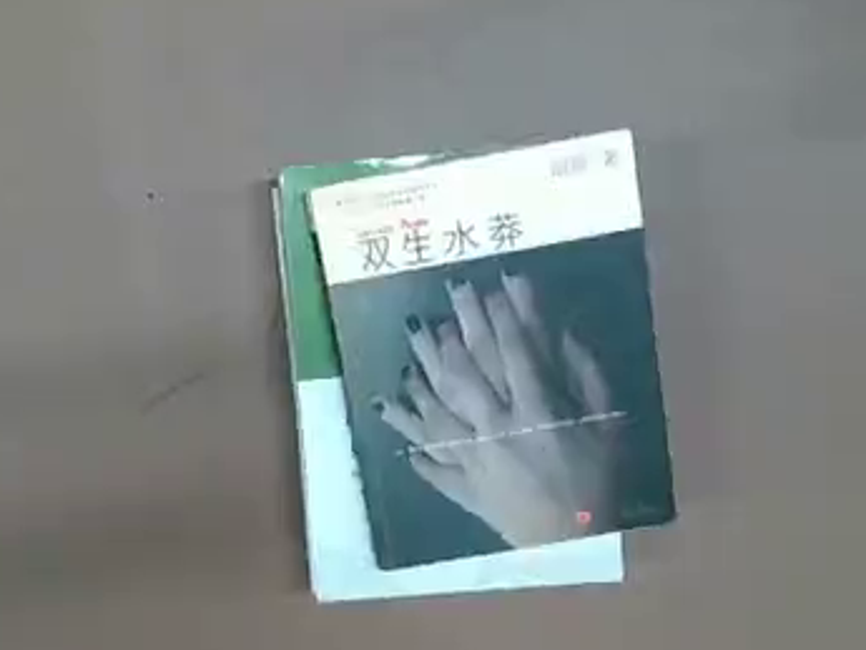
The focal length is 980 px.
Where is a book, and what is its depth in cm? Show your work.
Position in the image: (490, 272)
Endpoints: (467, 158), (530, 544)
Size in the image = sqrt((530 - 467)^2 + (544 - 158)^2) = 391 px
Real size: about 20.8 cm
Depth = focal length * real size / size in the image = 980 * 20.8 / 391 = 52.1 cm
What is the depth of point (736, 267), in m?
0.559
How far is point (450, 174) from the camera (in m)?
0.492
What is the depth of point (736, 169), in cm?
54.9
